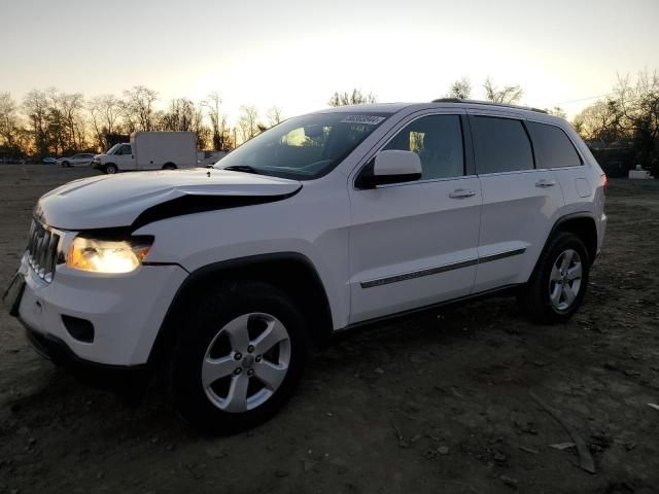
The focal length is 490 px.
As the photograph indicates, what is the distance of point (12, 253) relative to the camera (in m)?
6.85

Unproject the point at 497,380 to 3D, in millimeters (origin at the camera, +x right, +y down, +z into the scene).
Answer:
(1154, 914, 3340)

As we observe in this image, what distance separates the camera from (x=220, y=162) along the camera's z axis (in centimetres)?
382

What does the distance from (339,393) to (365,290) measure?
706 millimetres

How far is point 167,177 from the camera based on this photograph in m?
2.88

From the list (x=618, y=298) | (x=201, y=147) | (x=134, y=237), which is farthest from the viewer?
(x=201, y=147)

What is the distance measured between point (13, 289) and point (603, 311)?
16.1 ft

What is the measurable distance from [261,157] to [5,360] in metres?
2.34

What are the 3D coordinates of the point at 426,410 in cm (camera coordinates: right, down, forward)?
(59, 99, 295)

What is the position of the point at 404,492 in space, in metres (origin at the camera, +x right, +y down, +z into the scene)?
(0.34, 1.13, 2.23)

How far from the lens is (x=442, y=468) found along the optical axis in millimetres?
2400

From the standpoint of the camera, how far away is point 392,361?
3623mm

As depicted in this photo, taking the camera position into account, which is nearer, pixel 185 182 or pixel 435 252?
pixel 185 182

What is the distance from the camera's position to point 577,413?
2.93 m

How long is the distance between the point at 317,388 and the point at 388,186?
4.55ft

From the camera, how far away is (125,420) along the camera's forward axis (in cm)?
278

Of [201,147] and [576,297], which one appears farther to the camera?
[201,147]

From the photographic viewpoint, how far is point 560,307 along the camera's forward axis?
4.38 m

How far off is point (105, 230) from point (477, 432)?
2.21 meters

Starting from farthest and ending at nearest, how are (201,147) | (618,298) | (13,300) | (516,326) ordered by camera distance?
(201,147) > (618,298) > (516,326) > (13,300)

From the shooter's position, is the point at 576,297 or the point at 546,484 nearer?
the point at 546,484

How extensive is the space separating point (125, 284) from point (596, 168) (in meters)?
4.37

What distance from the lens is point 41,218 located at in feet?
8.77
